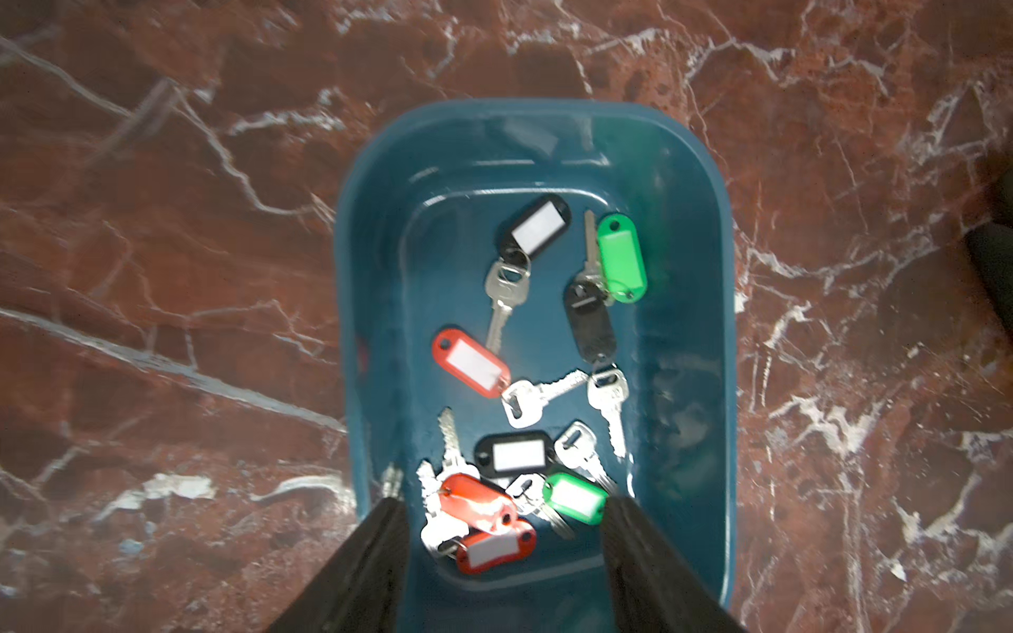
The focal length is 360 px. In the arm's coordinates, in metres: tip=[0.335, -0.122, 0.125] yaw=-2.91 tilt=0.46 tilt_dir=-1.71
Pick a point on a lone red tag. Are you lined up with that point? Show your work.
Lone red tag: at (472, 368)
Going straight down, the gripper lands at: (469, 400)
Gap right in the picture ~ 0.001 m
Gap up in the picture ~ 0.018 m
Picture right, in the arm's axes = (cos(yaw), sin(yaw)) = (cos(-2.91), sin(-2.91)) = (-0.973, -0.230)
Picture up, in the arm's axes = (-sin(yaw), cos(yaw)) = (0.230, -0.973)
Move = gap right * picture right + gap up * picture up = 0.001 * (-0.973, -0.230) + 0.018 * (0.230, -0.973) = (0.003, -0.018) m
New position = tip + move = (0.335, -0.122) + (0.003, -0.018) = (0.338, -0.140) m
Distance to move = sqrt(0.003**2 + (-0.018)**2) = 0.018 m
Lined up (within 0.02 m)? 0.018 < 0.02, so yes
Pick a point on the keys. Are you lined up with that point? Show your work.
Keys: at (515, 455)
Going straight down, the gripper lands at: (469, 400)
Gap right in the picture ~ 0.026 m
Gap up in the picture ~ -0.031 m
Picture right, in the arm's axes = (cos(yaw), sin(yaw)) = (cos(-2.91), sin(-2.91)) = (-0.973, -0.230)
Picture up, in the arm's axes = (-sin(yaw), cos(yaw)) = (0.230, -0.973)
Move = gap right * picture right + gap up * picture up = 0.026 * (-0.973, -0.230) + (-0.031) * (0.230, -0.973) = (-0.032, 0.024) m
New position = tip + move = (0.335, -0.122) + (-0.032, 0.024) = (0.303, -0.098) m
Distance to move = sqrt((-0.032)**2 + 0.024**2) = 0.040 m
Lined up (within 0.02 m)? 0.040 >= 0.02, so no
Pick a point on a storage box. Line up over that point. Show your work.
Storage box: at (685, 306)
Going straight down, the gripper lands at: (469, 400)
Gap right in the picture ~ 0.107 m
Gap up in the picture ~ 0.051 m
Picture right, in the arm's axes = (cos(yaw), sin(yaw)) = (cos(-2.91), sin(-2.91)) = (-0.973, -0.230)
Picture up, in the arm's axes = (-sin(yaw), cos(yaw)) = (0.230, -0.973)
Move = gap right * picture right + gap up * picture up = 0.107 * (-0.973, -0.230) + 0.051 * (0.230, -0.973) = (-0.092, -0.074) m
New position = tip + move = (0.335, -0.122) + (-0.092, -0.074) = (0.243, -0.196) m
Distance to move = sqrt((-0.092)**2 + (-0.074)**2) = 0.118 m
Already lined up (within 0.02 m)? 0.118 >= 0.02, so no
